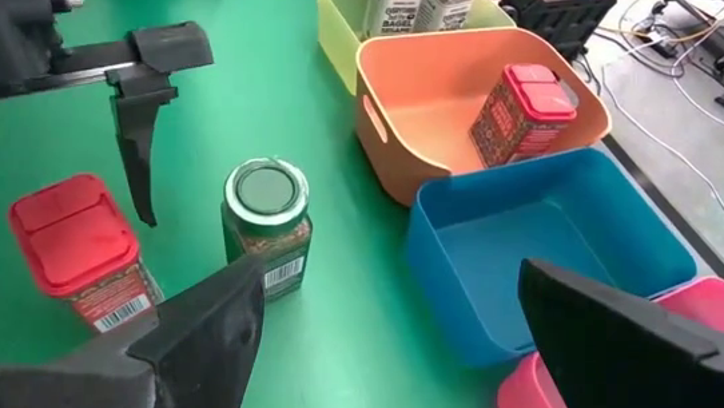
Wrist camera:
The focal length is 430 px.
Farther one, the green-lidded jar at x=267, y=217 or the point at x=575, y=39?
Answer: The point at x=575, y=39
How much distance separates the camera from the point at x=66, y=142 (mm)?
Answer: ~346 millimeters
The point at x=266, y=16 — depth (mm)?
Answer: ~497 millimeters
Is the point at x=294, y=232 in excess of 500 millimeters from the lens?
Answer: No
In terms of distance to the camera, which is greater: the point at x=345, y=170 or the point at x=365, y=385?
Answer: The point at x=345, y=170
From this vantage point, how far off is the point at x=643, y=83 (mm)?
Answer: ~2146 millimeters
